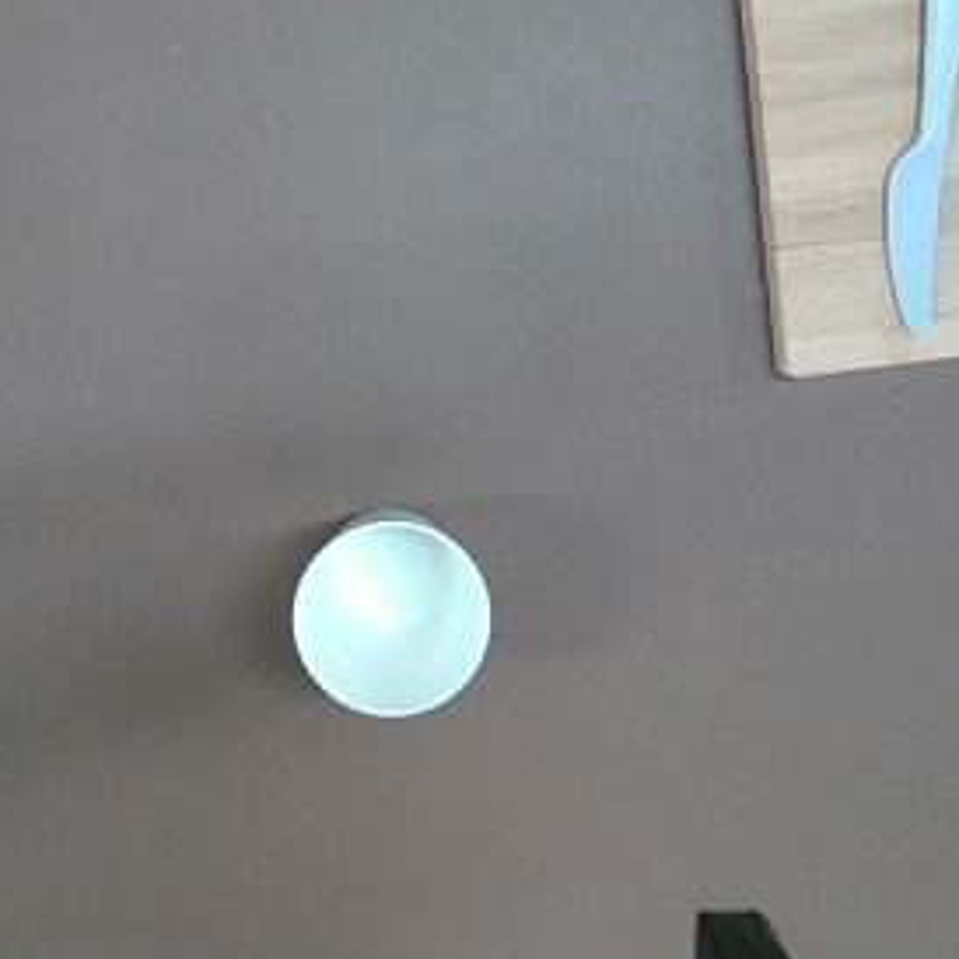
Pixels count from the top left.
The true width of the cup at (x=390, y=603) is 7.4 cm.
The depth of the cup at (x=390, y=603) is 53.1 cm.
